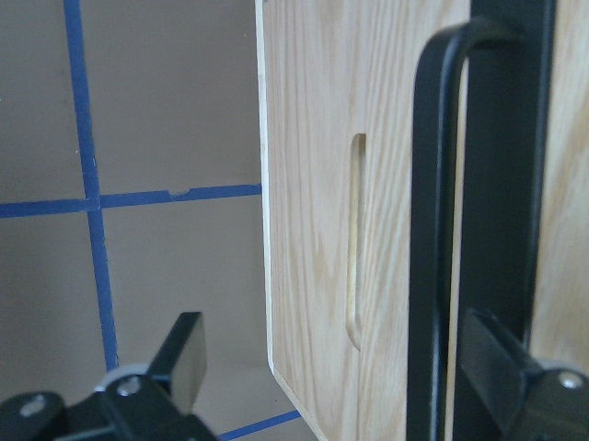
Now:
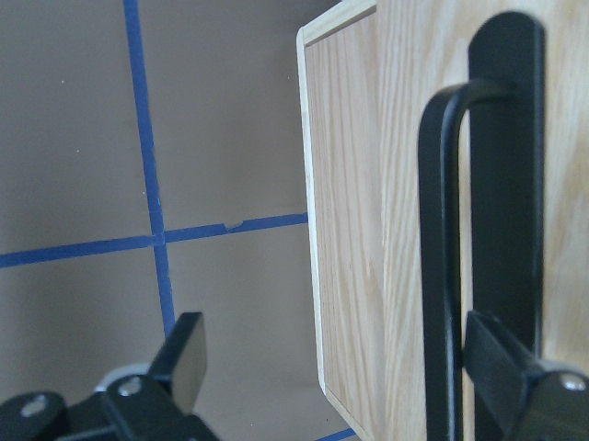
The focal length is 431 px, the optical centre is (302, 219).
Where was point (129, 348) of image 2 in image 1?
[58, 321]
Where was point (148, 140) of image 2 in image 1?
[83, 92]
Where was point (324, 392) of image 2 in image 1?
[273, 373]
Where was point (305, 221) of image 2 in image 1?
[257, 193]
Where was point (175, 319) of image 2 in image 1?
[111, 291]
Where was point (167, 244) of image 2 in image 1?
[102, 210]
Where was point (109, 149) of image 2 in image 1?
[36, 100]
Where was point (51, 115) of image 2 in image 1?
out of view
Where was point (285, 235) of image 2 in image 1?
[236, 207]
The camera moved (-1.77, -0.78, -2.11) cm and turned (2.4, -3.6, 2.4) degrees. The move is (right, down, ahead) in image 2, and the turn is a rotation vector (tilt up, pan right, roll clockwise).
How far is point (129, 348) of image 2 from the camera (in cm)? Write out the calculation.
In image 1: (58, 321)
Lens distortion: small
Corrected for the turn = (58, 321) rotated by (-2.4, 3.6, -2.4) degrees = (95, 346)
Parallax in x = 95 - 129 = -34 px
Pixels from centre = 95 - 302 = -207 px
Depth = (focal length × move right - pixels from centre × move ahead) / parallax = (431 × (-1.77) - (-207) × (-2.11)) / (-34) = (-762.87 - 436.77) / (-34) = -1199.64 / (-34) = 35.3 cm
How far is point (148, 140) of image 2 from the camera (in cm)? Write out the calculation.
In image 1: (83, 92)
Lens distortion: small
Corrected for the turn = (83, 92) rotated by (-2.4, 3.6, -2.4) degrees = (114, 123)
Parallax in x = 114 - 148 = -34 px
Pixels from centre = 114 - 302 = -188 px
Depth = (focal length × move right - pixels from centre × move ahead) / parallax = (431 × (-1.77) - (-188) × (-2.11)) / (-34) = (-762.87 - 396.68) / (-34) = -1159.55 / (-34) = 34.1 cm
